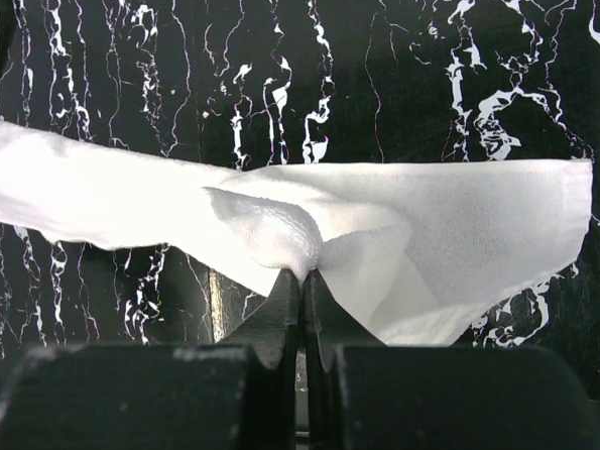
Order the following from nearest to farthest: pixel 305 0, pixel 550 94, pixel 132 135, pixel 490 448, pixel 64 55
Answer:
pixel 490 448, pixel 550 94, pixel 305 0, pixel 132 135, pixel 64 55

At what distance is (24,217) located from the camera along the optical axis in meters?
0.43

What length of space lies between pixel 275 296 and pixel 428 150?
0.23 metres

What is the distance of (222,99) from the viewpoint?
1.221 feet

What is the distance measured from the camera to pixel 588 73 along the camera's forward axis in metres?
0.26

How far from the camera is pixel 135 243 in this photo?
15.58 inches

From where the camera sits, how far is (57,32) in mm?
468

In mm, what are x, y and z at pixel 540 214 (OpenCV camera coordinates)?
(165, -7, 267)

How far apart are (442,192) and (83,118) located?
0.39 metres

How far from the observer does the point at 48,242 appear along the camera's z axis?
0.46m

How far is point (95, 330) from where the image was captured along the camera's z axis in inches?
16.74

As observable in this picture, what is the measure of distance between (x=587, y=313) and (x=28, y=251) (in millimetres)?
559

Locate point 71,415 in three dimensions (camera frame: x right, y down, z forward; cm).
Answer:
(-1.8, 1.5, 3.1)

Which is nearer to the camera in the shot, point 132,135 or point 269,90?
point 269,90

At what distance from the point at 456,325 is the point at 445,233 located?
66 millimetres

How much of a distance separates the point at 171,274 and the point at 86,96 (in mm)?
232

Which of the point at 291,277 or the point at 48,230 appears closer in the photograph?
the point at 291,277

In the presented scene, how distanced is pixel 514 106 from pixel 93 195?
383 millimetres

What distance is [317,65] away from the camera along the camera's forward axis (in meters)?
0.34

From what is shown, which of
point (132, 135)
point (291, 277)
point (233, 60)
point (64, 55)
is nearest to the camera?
point (291, 277)

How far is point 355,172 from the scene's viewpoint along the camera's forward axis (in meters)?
0.31

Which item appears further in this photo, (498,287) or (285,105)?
(285,105)

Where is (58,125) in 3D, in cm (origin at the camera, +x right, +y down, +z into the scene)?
(-28.1, -11.6, 46.0)
